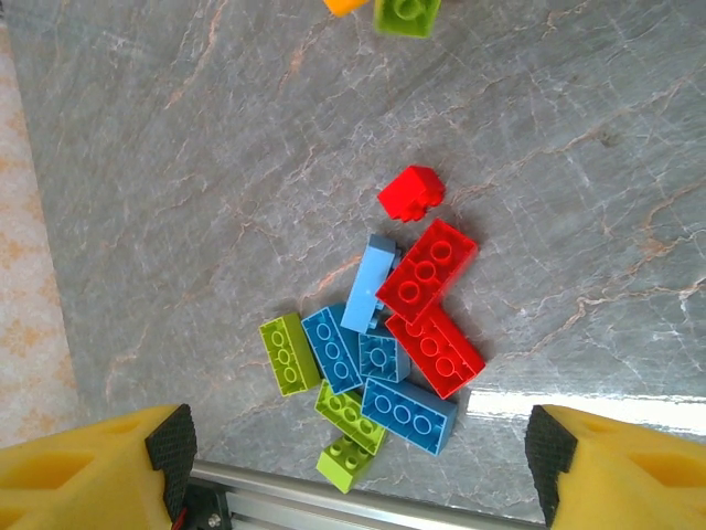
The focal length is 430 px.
[request] If the blue lego located at x=408, y=411 were slid straight toward the lime green brick located at x=282, y=336, would it move right or left across the image?
A. left
B. right
[reply] A.
[request] Between the lime green brick located at x=282, y=336 and the blue lego located at x=408, y=411, which has the larger pixel column number, counting from the image's left edge: the lime green brick located at x=282, y=336 or the blue lego located at x=408, y=411?
A. the lime green brick
B. the blue lego
[reply] B.
